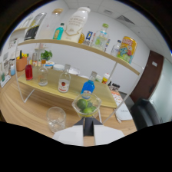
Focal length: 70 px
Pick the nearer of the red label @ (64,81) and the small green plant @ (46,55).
the red label
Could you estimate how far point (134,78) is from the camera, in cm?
223.2cm
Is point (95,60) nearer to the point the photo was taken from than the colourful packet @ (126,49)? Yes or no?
no
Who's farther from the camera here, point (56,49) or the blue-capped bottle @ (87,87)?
point (56,49)
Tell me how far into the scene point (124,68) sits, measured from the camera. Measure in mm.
2032mm
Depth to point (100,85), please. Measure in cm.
38.1cm
